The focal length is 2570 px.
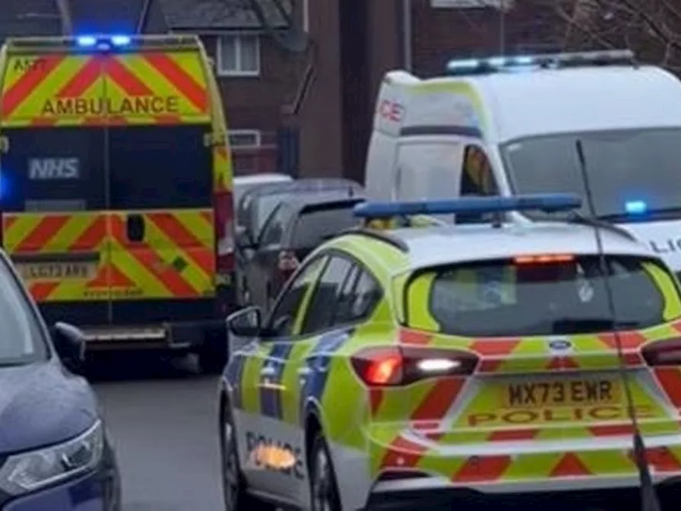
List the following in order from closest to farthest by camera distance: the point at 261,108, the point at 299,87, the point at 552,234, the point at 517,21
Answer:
the point at 552,234, the point at 517,21, the point at 299,87, the point at 261,108

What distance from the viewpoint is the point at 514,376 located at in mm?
10672

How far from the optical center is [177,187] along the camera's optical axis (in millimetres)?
22800

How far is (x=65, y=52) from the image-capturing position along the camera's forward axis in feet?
73.8

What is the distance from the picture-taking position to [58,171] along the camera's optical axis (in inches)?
890

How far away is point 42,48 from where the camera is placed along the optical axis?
22.5 m

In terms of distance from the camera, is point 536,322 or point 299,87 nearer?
point 536,322

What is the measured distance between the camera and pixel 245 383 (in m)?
13.2

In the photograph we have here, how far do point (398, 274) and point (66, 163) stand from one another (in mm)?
11816

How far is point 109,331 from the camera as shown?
22949 millimetres

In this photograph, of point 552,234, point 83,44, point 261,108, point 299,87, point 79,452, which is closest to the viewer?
point 79,452

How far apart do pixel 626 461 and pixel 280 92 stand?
68878 mm

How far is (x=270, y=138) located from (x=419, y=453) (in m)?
65.3

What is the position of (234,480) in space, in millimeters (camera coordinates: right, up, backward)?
(-557, -1184, -13508)

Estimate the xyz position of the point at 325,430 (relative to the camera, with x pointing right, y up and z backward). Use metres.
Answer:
(-0.06, -0.76, -11.13)

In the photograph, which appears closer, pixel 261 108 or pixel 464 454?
pixel 464 454

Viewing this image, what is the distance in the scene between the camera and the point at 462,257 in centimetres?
1106

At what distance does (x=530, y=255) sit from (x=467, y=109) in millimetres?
9321

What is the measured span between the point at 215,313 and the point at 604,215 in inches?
217

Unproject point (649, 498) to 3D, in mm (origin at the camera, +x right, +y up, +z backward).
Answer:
(1024, -805, -8504)

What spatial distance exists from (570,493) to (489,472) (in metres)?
0.37

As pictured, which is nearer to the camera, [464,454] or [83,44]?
[464,454]

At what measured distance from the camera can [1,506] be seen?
30.6 ft
